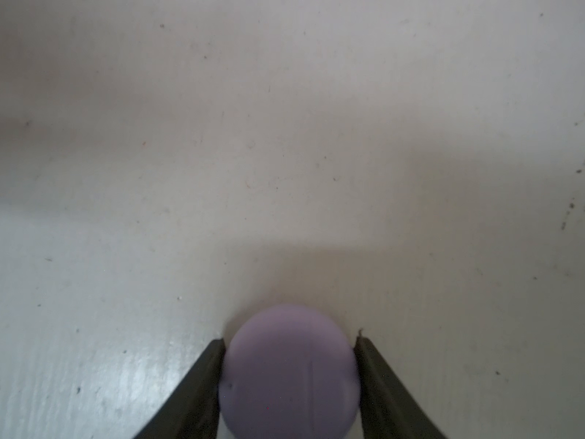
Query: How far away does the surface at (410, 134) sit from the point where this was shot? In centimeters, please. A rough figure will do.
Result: 11 cm
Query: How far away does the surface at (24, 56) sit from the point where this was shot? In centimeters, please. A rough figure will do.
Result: 10 cm
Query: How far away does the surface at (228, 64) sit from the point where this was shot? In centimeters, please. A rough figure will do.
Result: 11 cm
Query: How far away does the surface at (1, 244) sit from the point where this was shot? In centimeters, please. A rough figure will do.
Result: 10 cm
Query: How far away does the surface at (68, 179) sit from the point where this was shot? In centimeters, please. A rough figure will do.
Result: 10 cm
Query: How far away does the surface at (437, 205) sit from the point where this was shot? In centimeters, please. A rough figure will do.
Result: 11 cm
